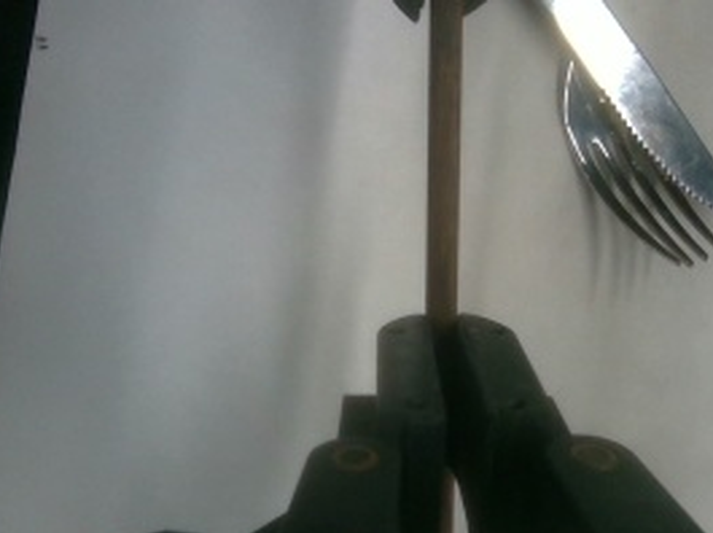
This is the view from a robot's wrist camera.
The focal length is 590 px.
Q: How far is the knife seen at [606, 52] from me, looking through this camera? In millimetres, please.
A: Approx. 151 millimetres
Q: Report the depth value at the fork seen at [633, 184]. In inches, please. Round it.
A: Approx. 6 inches
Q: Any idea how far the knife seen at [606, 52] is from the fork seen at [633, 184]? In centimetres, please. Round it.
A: Approx. 4 centimetres
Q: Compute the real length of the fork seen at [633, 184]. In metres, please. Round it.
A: Approx. 0.06 metres
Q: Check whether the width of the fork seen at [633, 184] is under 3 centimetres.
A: Yep
